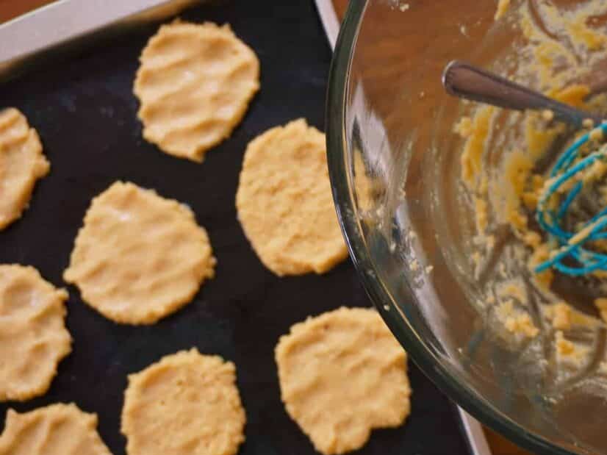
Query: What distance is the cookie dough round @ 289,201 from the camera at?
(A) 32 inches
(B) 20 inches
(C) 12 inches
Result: B
